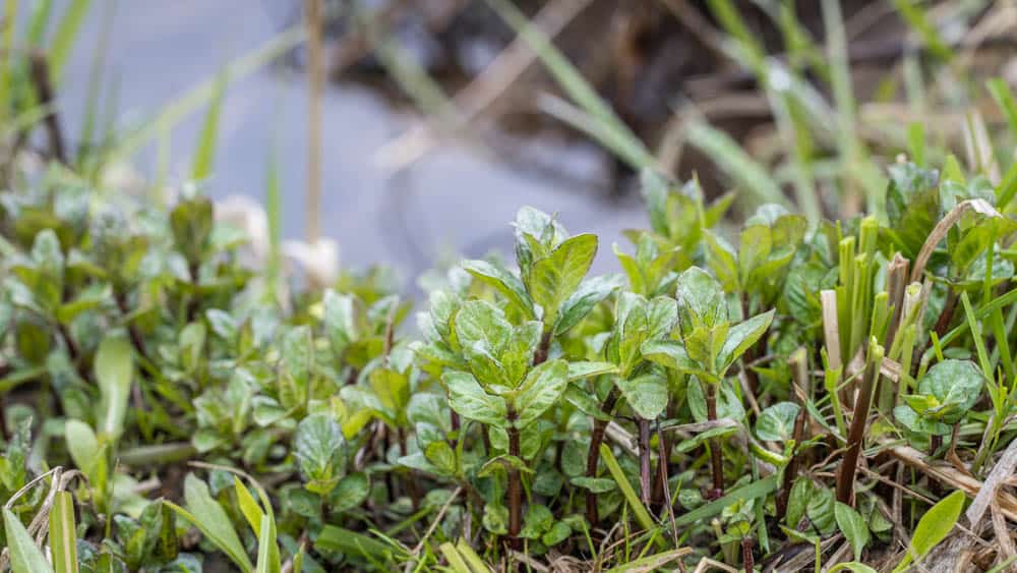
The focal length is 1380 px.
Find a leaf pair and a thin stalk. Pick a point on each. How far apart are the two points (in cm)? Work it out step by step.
Leaf pair: at (509, 400), depth ≈ 48.8 cm
Thin stalk: at (796, 434), depth ≈ 52.0 cm
Offset in the image plane ≈ 11.0 cm
Depth offset = 52.0 - 48.8 = 3.2 cm
Straight-line distance = sqrt(offset in the image plane^2 + depth offset^2) = sqrt(11.0^2 + 3.2^2) = 11.5 cm
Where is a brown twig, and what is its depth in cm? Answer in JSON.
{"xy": [857, 428], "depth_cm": 50.6}
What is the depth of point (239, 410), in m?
0.597
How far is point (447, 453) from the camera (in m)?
0.528
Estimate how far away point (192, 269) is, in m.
0.681
